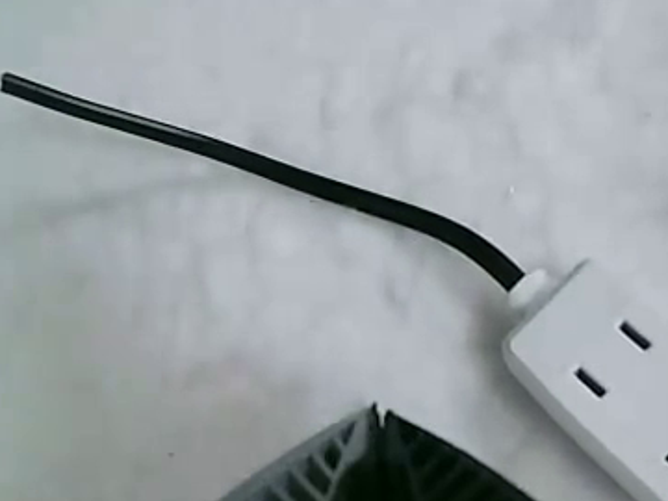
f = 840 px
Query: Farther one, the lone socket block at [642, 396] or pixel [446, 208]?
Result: pixel [446, 208]
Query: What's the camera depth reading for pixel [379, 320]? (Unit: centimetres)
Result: 18.5
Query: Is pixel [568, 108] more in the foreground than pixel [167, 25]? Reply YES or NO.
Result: YES
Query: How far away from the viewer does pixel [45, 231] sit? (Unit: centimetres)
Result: 22.1
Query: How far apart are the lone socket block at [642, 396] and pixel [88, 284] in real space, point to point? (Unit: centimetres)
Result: 13.3
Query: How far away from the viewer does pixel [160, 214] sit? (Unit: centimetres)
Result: 21.2
